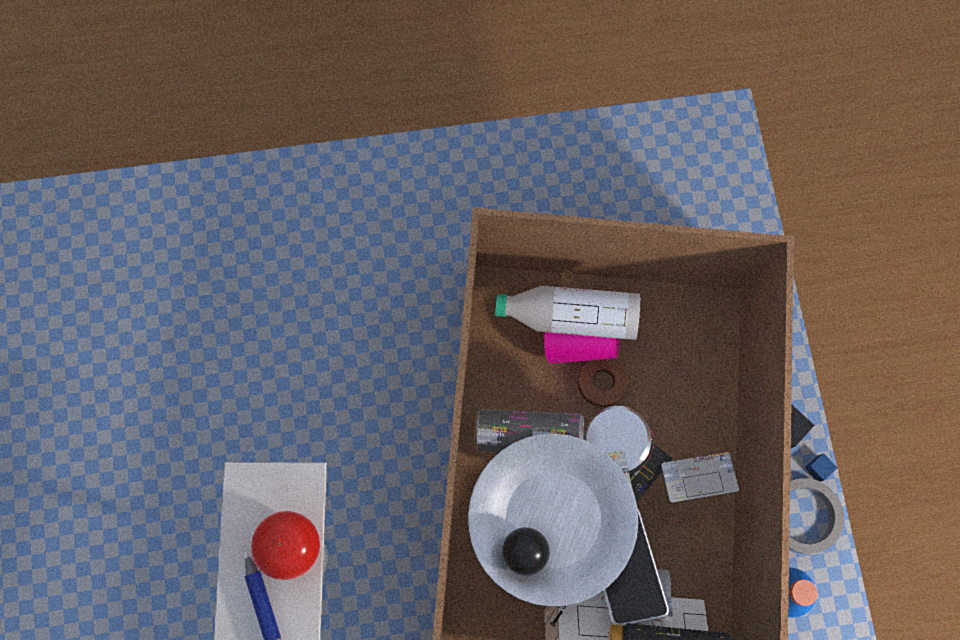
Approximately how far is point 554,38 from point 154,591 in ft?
4.90

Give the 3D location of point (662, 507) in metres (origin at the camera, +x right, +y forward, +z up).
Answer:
(0.249, 1.430, -0.256)

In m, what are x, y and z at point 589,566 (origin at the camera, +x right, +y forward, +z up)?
(0.131, 1.248, -0.294)

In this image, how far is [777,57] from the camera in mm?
2336

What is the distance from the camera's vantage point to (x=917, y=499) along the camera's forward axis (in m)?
2.11

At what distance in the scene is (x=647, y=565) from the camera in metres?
1.27

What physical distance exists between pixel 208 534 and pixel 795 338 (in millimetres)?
862

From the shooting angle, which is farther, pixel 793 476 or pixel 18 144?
pixel 18 144

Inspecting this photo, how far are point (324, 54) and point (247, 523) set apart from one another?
4.521ft

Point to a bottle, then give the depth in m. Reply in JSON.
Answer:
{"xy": [574, 311], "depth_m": 1.354}

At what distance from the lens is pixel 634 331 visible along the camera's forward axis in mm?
1356

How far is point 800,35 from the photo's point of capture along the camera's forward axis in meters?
2.35

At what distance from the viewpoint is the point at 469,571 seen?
4.605 feet

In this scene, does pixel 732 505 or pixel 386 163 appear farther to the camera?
pixel 386 163

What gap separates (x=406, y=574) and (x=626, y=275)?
516mm

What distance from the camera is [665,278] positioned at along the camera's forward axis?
149.0 centimetres

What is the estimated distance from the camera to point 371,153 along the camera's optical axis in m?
1.55

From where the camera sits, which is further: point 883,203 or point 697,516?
point 883,203
